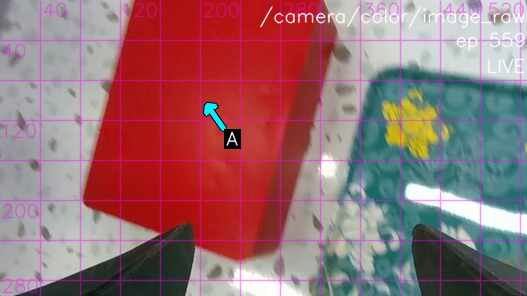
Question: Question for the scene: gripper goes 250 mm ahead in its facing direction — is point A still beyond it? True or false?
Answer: False

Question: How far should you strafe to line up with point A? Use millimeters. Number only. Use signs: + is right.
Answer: -88

